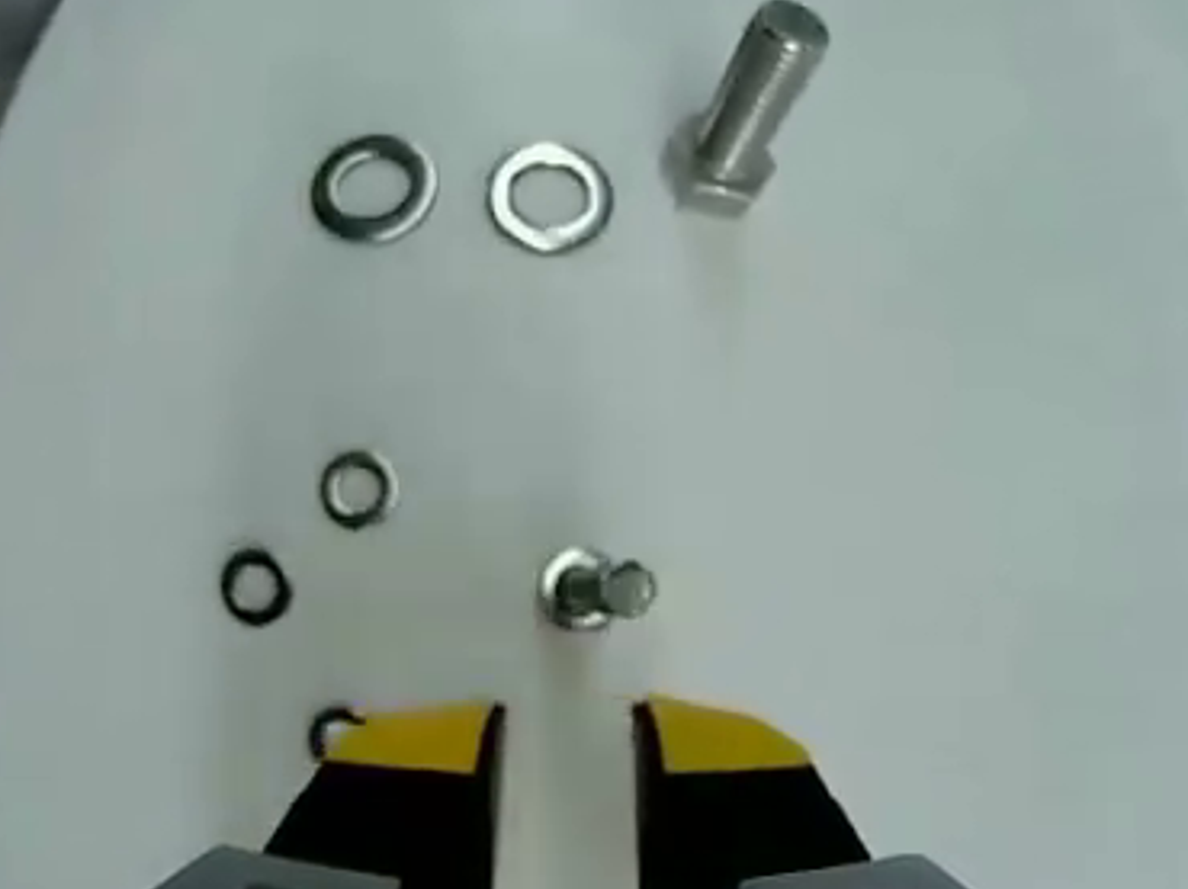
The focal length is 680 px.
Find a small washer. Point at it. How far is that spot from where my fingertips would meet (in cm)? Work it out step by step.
Where the fingertips would meet: at (565, 716), depth ~ 12.5 cm
Small washer: at (537, 158), depth ~ 18.7 cm
Ahead = object depth - fingertip depth = 18.7 - 12.5 = 6.2 cm
Right of the fingertips ~ -0.6 cm
Down from the fingertips ~ -13.3 cm
Total distance = sqrt(ahead**2 + right**2 + down**2) = sqrt(6.2**2 + (-0.6)**2 + (-13.3)**2) = 14.7 cm
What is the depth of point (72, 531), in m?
0.15
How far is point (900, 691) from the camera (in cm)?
15.7
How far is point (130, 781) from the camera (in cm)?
13.2
